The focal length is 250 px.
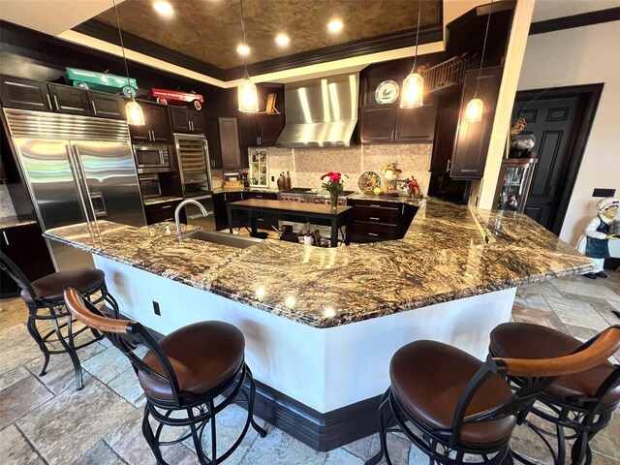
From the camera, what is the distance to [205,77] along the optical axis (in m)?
4.66

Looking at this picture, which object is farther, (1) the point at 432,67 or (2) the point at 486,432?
(1) the point at 432,67

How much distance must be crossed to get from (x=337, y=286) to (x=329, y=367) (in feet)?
1.47

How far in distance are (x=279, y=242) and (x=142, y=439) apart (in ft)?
4.36

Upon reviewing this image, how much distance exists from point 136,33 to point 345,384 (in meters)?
4.76

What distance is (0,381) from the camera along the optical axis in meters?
1.75

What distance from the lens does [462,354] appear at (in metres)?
1.04

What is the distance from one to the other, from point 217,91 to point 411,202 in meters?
4.38

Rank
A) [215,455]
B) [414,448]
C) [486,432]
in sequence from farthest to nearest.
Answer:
1. [414,448]
2. [215,455]
3. [486,432]

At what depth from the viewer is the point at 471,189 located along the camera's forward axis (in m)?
3.15

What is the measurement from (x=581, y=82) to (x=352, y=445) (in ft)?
15.4

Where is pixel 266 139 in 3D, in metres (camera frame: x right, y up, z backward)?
(-0.89, 1.90, -5.11)

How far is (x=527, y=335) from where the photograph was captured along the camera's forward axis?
1.15 meters

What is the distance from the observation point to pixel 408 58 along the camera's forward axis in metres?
3.58

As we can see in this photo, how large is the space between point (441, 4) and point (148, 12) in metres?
3.18

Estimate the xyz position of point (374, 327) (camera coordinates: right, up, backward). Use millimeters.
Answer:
(319, -473, -1232)

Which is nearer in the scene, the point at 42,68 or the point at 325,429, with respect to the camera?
the point at 325,429

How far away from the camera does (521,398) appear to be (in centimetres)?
71

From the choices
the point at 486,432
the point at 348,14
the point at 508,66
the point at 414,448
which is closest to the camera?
the point at 486,432

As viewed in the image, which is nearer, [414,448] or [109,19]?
[414,448]

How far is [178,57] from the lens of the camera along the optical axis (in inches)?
160

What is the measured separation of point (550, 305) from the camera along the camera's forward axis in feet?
8.63

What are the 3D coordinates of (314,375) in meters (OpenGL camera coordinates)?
(0.02, -0.72, -1.25)
